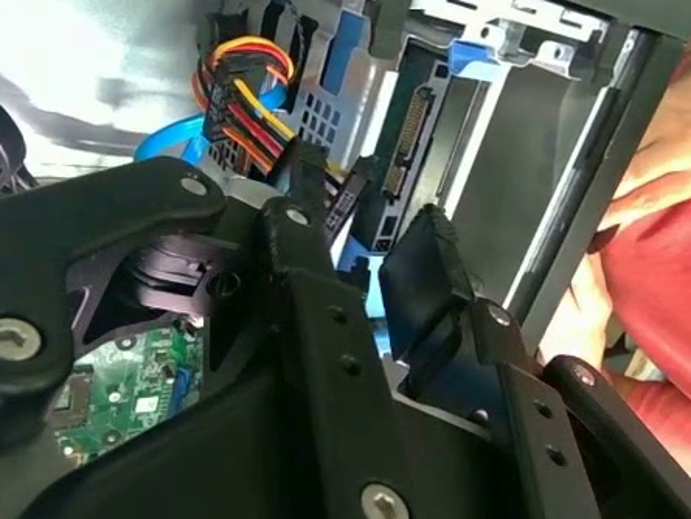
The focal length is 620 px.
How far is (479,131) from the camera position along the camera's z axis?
214 mm

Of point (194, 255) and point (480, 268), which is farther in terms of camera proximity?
point (480, 268)

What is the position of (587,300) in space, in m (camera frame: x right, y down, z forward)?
(0.200, 0.034, 0.518)

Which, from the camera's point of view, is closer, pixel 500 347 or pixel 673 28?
pixel 500 347

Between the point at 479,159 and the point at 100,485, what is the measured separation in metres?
0.25

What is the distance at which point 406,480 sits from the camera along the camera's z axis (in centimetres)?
6.9

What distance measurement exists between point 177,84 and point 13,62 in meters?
0.08

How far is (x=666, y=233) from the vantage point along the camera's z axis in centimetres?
72.7

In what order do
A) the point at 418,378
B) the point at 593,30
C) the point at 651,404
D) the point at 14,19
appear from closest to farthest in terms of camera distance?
the point at 418,378 < the point at 593,30 < the point at 14,19 < the point at 651,404

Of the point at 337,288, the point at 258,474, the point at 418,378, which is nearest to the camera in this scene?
the point at 258,474

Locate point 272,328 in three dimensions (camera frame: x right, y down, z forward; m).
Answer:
(-0.011, 0.010, 0.093)

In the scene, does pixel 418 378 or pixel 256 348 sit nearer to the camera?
pixel 256 348

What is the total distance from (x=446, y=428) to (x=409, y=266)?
0.06 m

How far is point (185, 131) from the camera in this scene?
0.660ft

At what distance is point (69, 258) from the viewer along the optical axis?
0.08 meters

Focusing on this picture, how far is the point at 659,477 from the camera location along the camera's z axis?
96 mm

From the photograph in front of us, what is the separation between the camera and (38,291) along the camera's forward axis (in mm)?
71

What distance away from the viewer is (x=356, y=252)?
218 millimetres

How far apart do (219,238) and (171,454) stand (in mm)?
49

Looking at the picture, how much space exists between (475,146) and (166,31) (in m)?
0.17

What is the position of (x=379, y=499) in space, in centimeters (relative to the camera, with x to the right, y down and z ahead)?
(0.4, 2.5, 6.6)

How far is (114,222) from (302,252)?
0.03m

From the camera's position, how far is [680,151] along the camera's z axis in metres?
0.46
